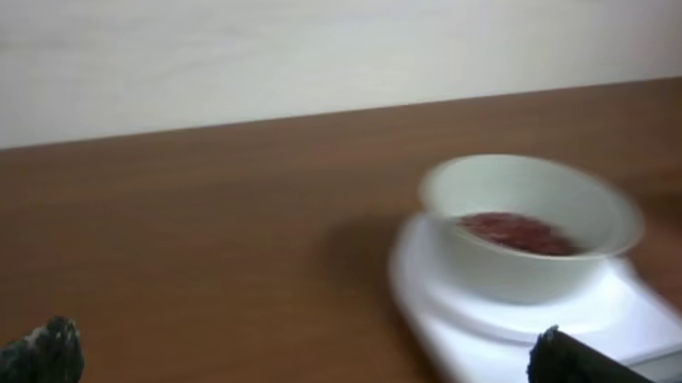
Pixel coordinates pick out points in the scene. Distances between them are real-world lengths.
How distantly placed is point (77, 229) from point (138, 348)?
0.528 ft

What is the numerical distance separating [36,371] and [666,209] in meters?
0.52

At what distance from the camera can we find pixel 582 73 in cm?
75.2

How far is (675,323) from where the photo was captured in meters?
0.31

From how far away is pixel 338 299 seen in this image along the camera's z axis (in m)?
0.35

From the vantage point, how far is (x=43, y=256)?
380 mm

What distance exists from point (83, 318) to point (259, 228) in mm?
154

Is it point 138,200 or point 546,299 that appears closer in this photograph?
point 546,299

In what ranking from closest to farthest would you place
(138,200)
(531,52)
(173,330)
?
(173,330) → (138,200) → (531,52)

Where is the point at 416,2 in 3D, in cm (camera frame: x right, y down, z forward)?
(9.7, -24.5, 62.2)

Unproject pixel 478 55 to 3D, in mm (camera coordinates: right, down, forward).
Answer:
(194, -193, 686)

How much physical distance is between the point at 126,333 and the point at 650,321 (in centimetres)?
33.8

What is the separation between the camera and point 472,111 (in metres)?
0.67

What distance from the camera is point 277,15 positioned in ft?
1.90

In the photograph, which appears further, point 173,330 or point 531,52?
point 531,52

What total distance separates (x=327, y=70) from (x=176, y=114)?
0.20 m

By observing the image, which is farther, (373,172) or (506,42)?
(506,42)

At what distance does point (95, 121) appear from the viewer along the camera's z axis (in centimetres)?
57.5

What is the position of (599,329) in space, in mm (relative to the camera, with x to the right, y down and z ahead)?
(157, 84, 301)

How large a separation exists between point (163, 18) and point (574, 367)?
572 mm

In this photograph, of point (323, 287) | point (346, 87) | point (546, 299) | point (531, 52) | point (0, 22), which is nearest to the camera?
point (546, 299)

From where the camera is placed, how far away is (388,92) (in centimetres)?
67.4

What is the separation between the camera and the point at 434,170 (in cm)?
51.9
